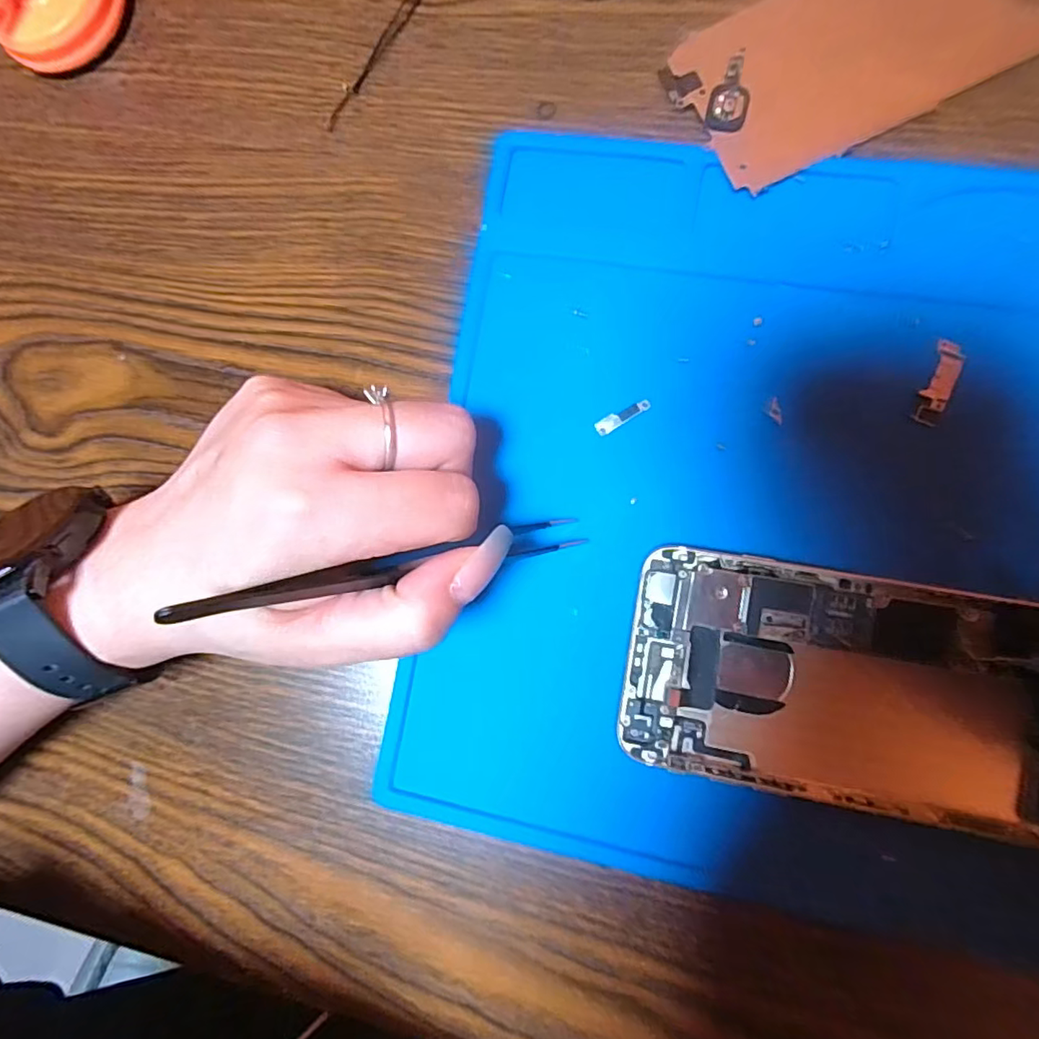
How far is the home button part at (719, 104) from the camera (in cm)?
18.5
